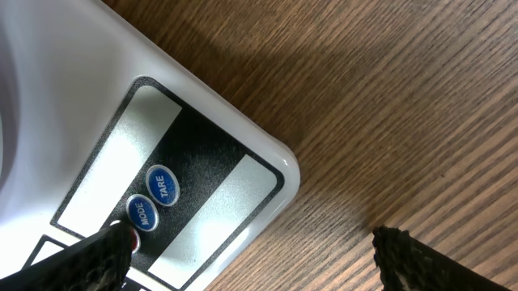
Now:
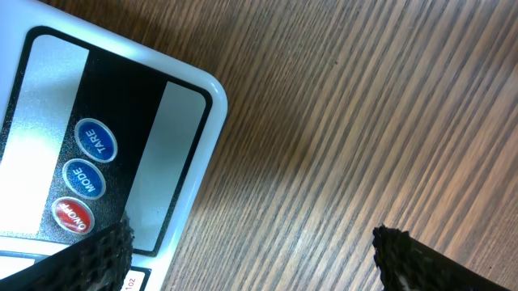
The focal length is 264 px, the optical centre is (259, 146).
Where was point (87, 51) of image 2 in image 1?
[180, 108]
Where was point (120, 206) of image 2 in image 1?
[164, 245]
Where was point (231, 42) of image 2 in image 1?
[327, 119]
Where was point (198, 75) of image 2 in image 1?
[278, 155]
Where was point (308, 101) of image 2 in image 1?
[390, 204]
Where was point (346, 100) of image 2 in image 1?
[437, 218]
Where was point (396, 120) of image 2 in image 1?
[496, 262]
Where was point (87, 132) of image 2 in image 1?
[156, 177]
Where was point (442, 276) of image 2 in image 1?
on the gripper
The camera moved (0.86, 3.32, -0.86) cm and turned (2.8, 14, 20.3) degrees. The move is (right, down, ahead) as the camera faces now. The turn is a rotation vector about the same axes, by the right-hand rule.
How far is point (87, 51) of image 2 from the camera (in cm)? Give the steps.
Match in image 1: (180, 108)
Lens distortion: small
Corrected for the turn = (180, 108) rotated by (-2.8, -14, -20.3) degrees = (97, 163)
Shift in y = 163 - 51 = 112 px
Pixels from centre = 163 - 146 = 17 px
Depth = (focal length × move down - pixels from centre × move ahead) / shift = (264 × 3.32 - 17 × (-0.86)) / 112 = (876.48 - (-14.62)) / 112 = 891.1 / 112 = 8.0 cm
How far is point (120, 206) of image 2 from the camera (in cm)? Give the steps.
Match in image 1: (164, 245)
Lens distortion: small
Corrected for the turn = (164, 245) rotated by (-2.8, -14, -20.3) degrees = (132, 315)
Shift in y = 315 - 206 = 109 px
Pixels from centre = 315 - 146 = 169 px
Depth = (focal length × move down - pixels from centre × move ahead) / shift = (264 × 3.32 - 169 × (-0.86)) / 109 = (876.48 - (-145.34)) / 109 = 1021.82 / 109 = 9.4 cm
